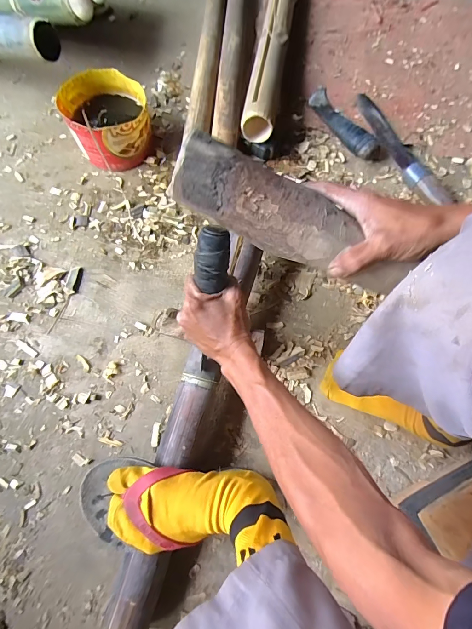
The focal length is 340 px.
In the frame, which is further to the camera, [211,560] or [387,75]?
[387,75]

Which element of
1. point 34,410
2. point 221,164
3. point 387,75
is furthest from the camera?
point 387,75

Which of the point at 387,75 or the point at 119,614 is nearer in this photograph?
the point at 119,614

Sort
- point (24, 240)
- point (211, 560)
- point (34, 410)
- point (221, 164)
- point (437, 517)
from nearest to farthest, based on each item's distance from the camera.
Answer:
point (221, 164) → point (437, 517) → point (211, 560) → point (34, 410) → point (24, 240)

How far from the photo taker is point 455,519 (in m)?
0.373

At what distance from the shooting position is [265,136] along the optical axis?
60.4 centimetres

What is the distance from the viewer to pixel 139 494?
0.387 m

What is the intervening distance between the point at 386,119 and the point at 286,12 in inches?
11.50

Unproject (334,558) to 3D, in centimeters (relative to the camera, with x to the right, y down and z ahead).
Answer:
(6.4, 15.8, 21.7)

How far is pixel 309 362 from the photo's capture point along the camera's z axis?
0.535 metres

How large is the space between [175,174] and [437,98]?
674mm

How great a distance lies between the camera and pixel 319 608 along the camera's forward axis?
239 mm

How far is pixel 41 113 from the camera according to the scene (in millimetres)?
696

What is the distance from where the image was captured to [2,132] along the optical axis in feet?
2.215

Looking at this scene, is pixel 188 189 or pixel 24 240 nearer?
pixel 188 189

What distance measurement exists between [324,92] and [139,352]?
63.9 cm

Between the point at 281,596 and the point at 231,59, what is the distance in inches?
32.74

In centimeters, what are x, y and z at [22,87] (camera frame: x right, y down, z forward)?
(-45.9, -48.9, 72.4)

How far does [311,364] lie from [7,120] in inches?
30.49

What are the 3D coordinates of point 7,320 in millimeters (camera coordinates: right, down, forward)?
(-376, 9, 552)

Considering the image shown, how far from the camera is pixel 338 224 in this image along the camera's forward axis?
307 mm

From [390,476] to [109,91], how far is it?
2.694 ft

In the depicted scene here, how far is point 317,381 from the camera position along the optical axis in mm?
527
